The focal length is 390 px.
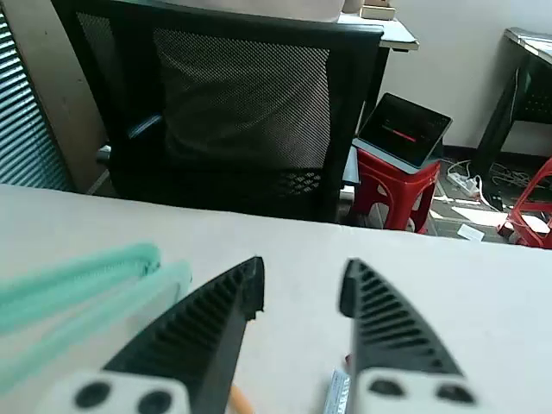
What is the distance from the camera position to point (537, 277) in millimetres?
473

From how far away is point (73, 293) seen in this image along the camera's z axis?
1.240 feet

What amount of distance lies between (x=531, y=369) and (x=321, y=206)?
43.3 cm

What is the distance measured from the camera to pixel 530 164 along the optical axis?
2.303m

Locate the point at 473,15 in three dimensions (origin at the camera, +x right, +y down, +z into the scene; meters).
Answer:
(0.923, -0.933, 1.900)

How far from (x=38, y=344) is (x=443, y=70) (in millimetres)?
2189

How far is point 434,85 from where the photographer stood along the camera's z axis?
211.4 cm

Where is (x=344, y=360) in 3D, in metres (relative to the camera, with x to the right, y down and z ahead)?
(0.054, 0.138, 0.351)

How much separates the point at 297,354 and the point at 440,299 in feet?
0.575

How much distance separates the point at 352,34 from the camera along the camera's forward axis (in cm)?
50.9

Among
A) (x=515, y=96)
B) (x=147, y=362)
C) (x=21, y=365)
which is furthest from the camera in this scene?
(x=515, y=96)

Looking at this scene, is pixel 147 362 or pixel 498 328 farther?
pixel 498 328

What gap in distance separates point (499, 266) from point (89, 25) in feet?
2.091

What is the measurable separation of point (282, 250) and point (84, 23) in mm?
433

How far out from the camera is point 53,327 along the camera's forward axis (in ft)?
1.138

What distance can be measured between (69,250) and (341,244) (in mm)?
305

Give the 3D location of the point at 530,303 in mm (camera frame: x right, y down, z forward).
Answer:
(277, 108, 439)

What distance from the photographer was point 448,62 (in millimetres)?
2036

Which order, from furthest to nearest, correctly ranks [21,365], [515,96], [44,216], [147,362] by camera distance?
[515,96], [44,216], [21,365], [147,362]

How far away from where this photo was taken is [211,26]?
50.1 centimetres

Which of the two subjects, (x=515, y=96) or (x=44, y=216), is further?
(x=515, y=96)

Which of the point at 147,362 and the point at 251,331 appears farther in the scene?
the point at 251,331

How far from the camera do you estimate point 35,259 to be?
1.321 ft
